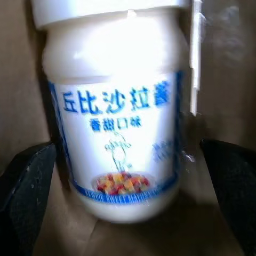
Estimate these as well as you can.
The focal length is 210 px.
* **viewer distance to point (249,218):** 7.0 centimetres
* **the bottle near (119,133) distance from lens:** 8.2 centimetres
* **point (143,28) distance from viewpoint:** 7.3 centimetres
* **point (15,24) depth:** 7.8 centimetres
